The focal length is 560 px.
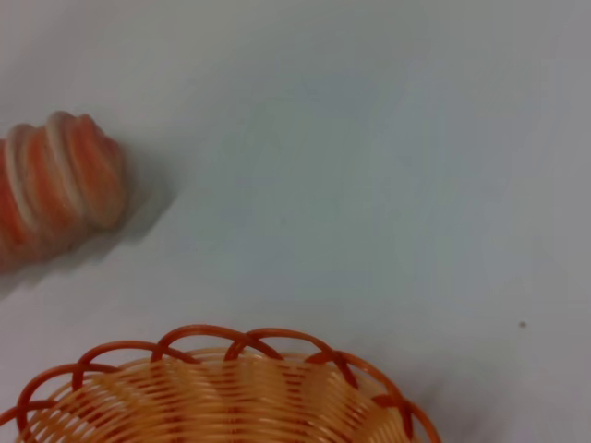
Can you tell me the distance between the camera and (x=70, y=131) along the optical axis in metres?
0.25

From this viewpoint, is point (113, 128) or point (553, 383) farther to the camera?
point (113, 128)

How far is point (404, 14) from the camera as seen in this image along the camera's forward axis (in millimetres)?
280

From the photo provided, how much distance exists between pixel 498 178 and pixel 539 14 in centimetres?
8.8

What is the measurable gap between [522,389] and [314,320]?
81 mm

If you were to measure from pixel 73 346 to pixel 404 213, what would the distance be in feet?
0.51

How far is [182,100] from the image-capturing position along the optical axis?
0.29 meters

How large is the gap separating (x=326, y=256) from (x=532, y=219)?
0.09 metres

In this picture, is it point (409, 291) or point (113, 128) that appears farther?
point (113, 128)

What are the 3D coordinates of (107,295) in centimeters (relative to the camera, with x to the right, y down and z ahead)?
(-8.7, 3.3, 25.4)

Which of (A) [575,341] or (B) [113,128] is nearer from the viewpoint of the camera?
(A) [575,341]

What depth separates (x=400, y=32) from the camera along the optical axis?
0.28m

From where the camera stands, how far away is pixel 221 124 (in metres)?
0.28

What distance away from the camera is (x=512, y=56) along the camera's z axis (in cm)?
25.8

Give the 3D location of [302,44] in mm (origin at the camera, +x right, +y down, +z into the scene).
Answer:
(0, -91, 286)

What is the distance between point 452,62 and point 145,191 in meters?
0.16

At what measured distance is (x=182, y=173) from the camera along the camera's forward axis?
0.888ft

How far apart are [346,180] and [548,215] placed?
0.275 feet

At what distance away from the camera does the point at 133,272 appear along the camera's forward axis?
0.26 metres

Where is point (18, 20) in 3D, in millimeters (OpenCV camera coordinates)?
(-170, -121, 337)

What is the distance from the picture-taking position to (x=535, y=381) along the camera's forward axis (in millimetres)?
204
